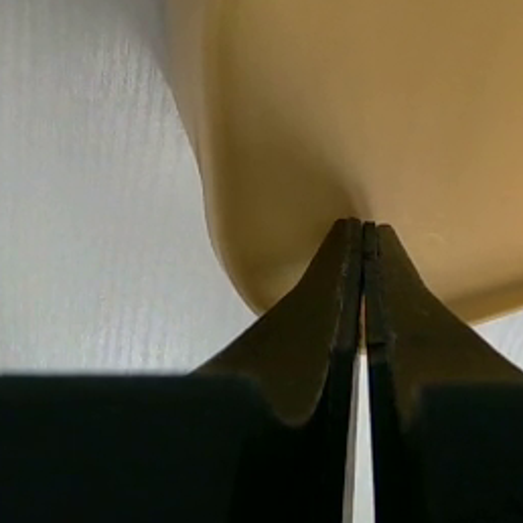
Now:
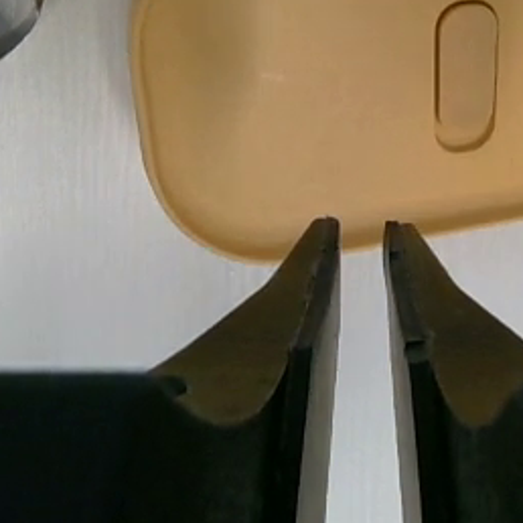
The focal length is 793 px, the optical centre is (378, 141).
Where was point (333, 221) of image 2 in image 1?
on the gripper
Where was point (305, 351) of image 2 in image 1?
on the gripper
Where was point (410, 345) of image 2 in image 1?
on the gripper
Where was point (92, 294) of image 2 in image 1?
[77, 292]
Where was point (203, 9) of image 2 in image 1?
out of view
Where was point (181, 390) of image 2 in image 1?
on the gripper
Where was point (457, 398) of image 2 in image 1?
on the gripper
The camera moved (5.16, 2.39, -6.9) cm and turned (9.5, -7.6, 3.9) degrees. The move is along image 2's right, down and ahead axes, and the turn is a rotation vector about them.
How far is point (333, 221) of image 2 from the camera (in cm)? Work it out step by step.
In image 1: it moves with the camera, so can't triangulate
Estimated depth ≈ 14.5 cm
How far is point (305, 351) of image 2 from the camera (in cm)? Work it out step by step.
In image 1: it moves with the camera, so can't triangulate
Estimated depth ≈ 8.7 cm
